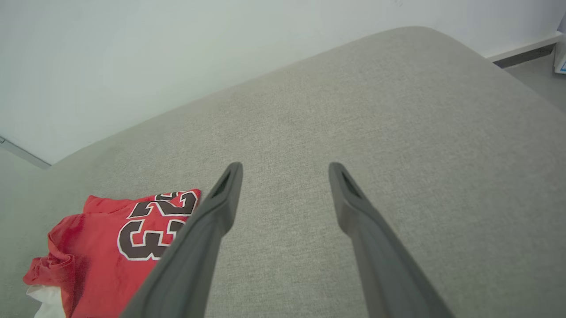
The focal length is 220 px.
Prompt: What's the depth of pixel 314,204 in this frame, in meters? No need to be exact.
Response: 0.23m

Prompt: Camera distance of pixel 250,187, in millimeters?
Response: 266mm

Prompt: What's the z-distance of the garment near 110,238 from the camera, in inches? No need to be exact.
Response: 9in

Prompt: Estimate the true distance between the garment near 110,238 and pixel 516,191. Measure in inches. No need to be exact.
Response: 16in

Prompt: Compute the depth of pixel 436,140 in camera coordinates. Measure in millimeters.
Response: 229mm

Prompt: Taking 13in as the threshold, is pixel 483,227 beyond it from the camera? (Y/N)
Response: N

